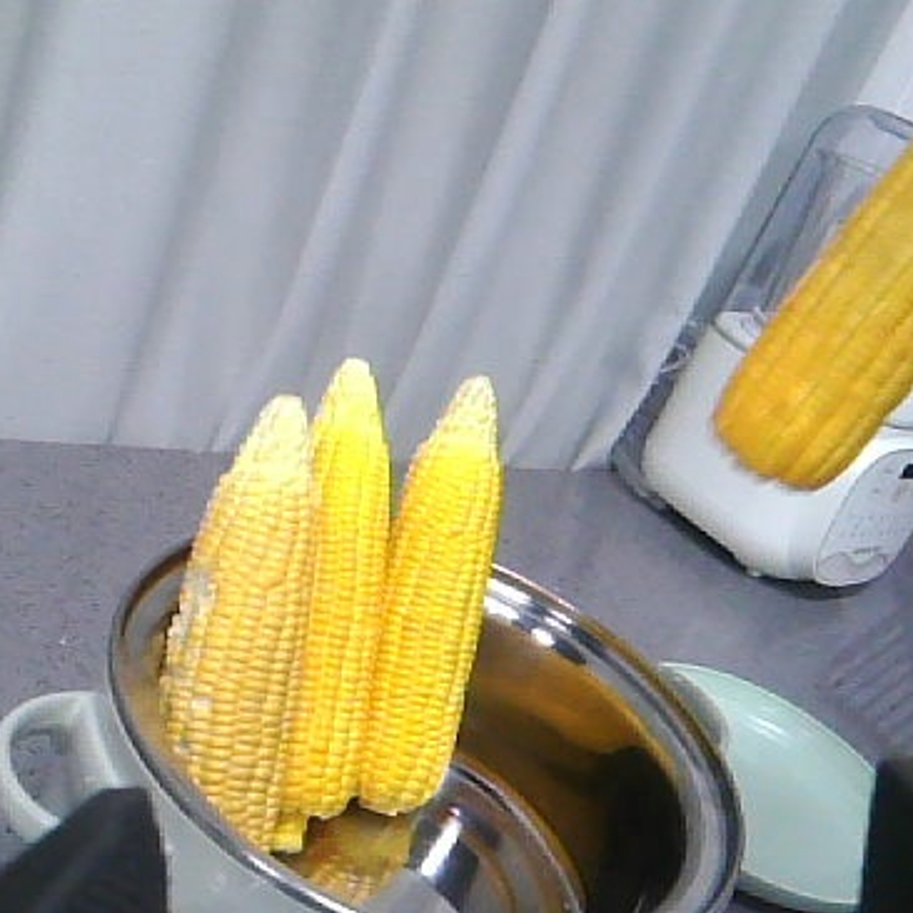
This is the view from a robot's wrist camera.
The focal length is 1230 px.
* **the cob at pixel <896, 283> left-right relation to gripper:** Right.
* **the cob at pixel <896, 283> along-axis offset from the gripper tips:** 276 millimeters.
